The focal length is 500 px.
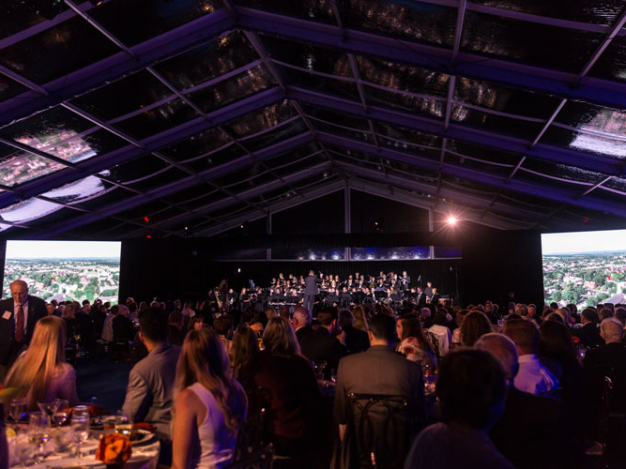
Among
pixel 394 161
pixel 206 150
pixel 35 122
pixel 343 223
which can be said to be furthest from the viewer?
pixel 343 223

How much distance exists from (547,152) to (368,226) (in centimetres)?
1292

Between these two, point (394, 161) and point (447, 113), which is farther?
point (394, 161)

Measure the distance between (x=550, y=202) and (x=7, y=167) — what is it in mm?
12881

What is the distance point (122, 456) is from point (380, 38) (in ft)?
21.9

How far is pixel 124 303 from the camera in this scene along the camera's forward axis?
744 inches

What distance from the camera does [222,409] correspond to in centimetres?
243

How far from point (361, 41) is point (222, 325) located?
15.3 ft

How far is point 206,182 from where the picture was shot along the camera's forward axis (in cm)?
1511

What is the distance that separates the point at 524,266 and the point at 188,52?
44.4 ft

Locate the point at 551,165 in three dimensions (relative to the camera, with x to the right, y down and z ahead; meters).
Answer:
(4.79, -1.39, 10.13)

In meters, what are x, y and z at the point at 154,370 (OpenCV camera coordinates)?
(-0.98, 0.85, 3.11)

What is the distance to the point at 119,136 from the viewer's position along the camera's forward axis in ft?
33.6

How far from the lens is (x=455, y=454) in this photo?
1.36m

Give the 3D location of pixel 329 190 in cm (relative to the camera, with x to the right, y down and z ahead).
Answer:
(74, -193, 2219)

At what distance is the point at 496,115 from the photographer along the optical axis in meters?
8.58

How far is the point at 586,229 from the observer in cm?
1539

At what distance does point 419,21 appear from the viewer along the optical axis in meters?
6.47

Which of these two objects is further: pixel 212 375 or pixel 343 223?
pixel 343 223

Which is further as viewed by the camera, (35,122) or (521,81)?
(35,122)

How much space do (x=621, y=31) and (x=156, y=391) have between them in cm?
573

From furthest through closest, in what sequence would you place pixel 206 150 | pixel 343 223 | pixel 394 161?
pixel 343 223
pixel 394 161
pixel 206 150

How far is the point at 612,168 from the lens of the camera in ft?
29.6
